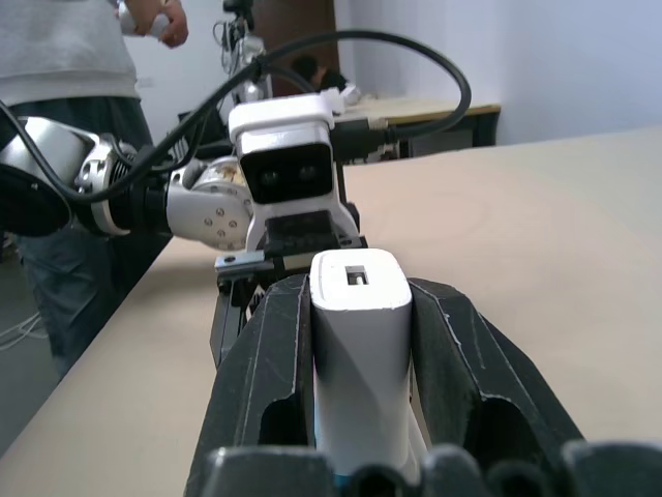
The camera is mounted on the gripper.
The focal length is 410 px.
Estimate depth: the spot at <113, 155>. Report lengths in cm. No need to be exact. around 30 centimeters
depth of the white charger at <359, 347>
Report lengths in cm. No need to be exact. around 9 centimeters
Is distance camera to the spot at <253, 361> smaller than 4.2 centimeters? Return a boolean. false
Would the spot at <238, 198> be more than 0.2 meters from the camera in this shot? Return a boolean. true
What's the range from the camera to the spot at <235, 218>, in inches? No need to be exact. around 12 inches
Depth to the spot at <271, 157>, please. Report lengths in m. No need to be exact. around 0.18 meters
